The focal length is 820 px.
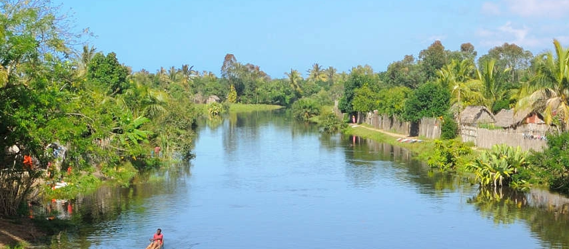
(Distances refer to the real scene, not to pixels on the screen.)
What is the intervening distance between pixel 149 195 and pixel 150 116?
13664 mm

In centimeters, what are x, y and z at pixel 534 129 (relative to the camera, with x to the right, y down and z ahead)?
(1477, 28, 4780)

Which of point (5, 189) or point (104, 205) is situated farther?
point (104, 205)

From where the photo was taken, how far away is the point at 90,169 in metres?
26.1

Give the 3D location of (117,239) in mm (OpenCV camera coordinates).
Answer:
(-5027, 3470, 25519)

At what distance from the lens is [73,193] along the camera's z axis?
107ft

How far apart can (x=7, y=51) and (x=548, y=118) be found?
29.3 metres

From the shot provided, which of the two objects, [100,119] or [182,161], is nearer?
[100,119]

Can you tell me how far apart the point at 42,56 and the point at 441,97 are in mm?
41540

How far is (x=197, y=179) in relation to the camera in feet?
136

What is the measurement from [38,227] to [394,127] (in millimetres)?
50826

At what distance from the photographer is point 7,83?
22.6m

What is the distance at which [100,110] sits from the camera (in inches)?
1145

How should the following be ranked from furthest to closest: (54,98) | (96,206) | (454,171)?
(454,171)
(96,206)
(54,98)

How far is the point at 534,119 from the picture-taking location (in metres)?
51.7

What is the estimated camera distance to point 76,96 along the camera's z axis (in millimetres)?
25939

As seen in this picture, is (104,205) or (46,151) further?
(104,205)

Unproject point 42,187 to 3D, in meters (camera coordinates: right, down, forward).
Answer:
(-8.77, 2.27, 30.80)

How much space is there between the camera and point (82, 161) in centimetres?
2603

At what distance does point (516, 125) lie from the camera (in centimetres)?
5036

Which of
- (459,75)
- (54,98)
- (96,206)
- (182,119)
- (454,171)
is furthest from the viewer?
(459,75)

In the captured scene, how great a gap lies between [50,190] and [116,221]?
2.95m

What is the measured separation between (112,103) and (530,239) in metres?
22.2
